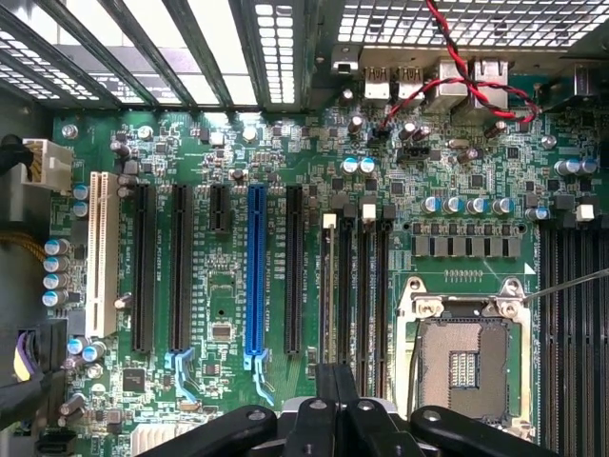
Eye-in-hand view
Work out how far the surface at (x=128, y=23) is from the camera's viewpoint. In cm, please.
12.8 centimetres
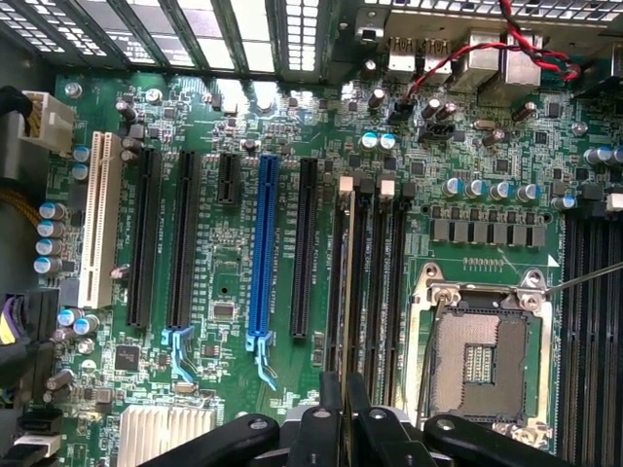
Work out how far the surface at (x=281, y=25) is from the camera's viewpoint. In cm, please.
15.4 centimetres
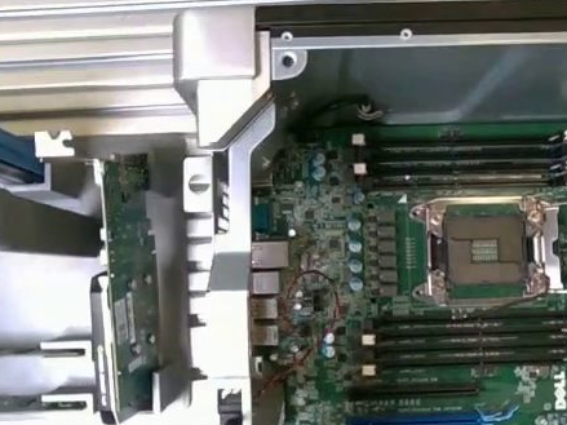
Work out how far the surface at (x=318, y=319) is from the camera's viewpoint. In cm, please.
35.2 centimetres
